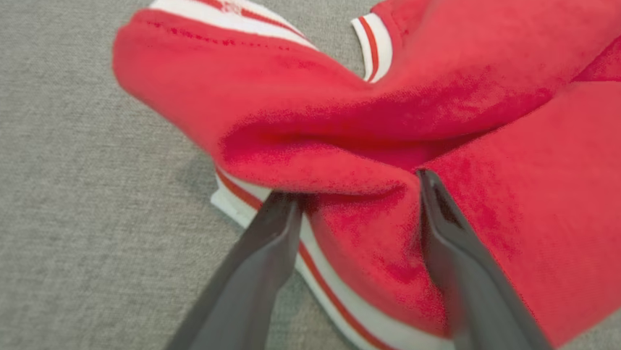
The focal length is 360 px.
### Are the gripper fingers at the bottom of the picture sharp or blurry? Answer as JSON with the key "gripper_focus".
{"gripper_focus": "blurry"}

### What's the distance from my viewpoint to pixel column 120, row 235, in inches? Answer in JSON.
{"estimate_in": 4.6}

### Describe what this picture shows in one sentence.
A dark two-fingered gripper is at a bunched-up red garment with red-and-white striped trim, which lies on a grey surface.

### Is the separation between the striped hem seen at column 357, row 325 and the camera under 2 in? Answer in JSON.
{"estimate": false}

### How far into the scene is pixel column 43, row 161, counting from the camera, in inches? Answer in JSON.
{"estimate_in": 5.2}

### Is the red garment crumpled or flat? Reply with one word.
Crumpled

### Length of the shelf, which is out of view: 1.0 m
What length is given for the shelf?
1.0 m

